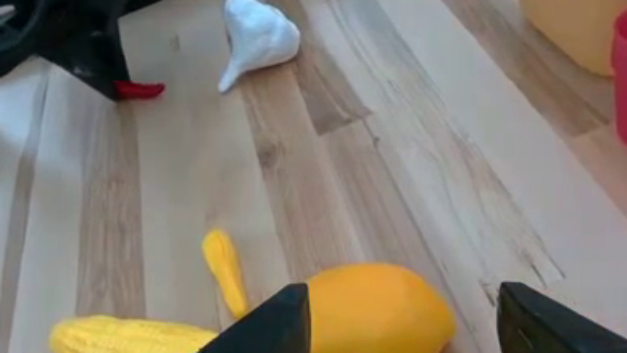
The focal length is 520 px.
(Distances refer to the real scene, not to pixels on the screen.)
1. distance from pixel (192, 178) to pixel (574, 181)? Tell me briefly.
Pixel (192, 178) and pixel (574, 181) are 0.246 metres apart.
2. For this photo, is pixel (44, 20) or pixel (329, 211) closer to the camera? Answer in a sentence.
Of pixel (44, 20) and pixel (329, 211), the shallower in depth is pixel (329, 211).
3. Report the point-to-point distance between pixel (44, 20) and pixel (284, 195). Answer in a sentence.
The segment joining pixel (44, 20) and pixel (284, 195) has a length of 0.206 metres.
